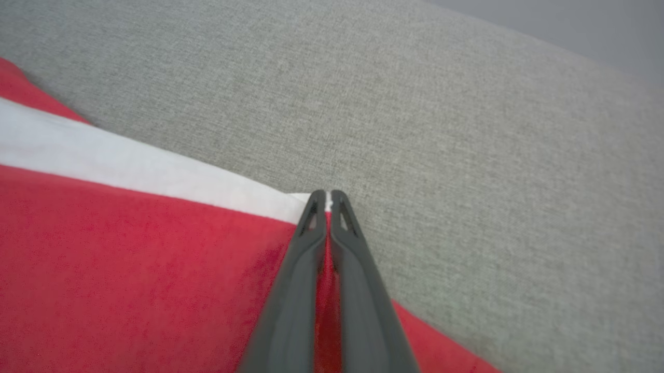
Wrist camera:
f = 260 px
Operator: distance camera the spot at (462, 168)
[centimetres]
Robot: Roughly 12.3 centimetres from the viewpoint.
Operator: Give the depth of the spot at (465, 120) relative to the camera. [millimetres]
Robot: Looks like 135 millimetres.
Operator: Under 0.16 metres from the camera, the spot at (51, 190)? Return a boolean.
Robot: True
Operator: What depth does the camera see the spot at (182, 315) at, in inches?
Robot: 3.3 inches, roughly.
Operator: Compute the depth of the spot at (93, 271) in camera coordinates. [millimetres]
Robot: Approximately 85 millimetres.
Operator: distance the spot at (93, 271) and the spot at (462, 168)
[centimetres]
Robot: About 15.6 centimetres apart.
